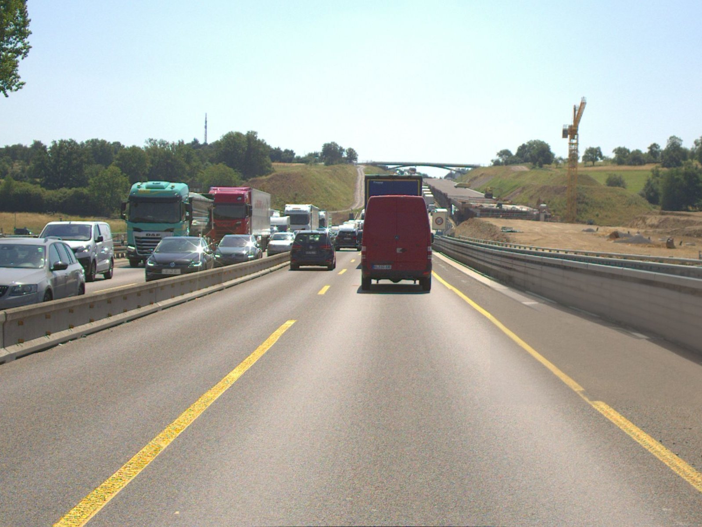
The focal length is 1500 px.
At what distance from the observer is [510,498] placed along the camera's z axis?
896cm

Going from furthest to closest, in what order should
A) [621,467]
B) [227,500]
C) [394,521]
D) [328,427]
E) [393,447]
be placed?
[328,427]
[393,447]
[621,467]
[227,500]
[394,521]

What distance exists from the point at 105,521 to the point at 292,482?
1613mm

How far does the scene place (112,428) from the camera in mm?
11751

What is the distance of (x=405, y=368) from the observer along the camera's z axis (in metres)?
17.5

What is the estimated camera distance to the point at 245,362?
18.1 meters

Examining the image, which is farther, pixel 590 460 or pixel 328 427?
pixel 328 427

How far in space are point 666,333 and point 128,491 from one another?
576 inches

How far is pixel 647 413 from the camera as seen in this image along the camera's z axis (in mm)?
13322

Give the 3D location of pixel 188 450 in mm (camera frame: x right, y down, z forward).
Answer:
(-1160, 1330, 10787)

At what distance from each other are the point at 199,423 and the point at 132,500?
352 cm

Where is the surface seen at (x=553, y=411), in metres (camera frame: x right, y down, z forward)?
(1.81, 1.31, 13.35)

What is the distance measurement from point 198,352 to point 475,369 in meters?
4.02

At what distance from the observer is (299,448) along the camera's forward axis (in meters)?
10.9

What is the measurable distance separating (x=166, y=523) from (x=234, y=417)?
462 cm

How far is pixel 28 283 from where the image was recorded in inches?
930

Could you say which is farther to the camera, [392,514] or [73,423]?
[73,423]

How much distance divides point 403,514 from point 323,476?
144 cm

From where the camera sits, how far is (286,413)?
1308 cm

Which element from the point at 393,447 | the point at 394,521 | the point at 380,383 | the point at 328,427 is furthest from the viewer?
the point at 380,383

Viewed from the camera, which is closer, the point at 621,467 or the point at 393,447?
the point at 621,467

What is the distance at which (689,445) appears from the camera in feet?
37.0

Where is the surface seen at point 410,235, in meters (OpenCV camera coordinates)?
(1.61, -0.74, 40.47)
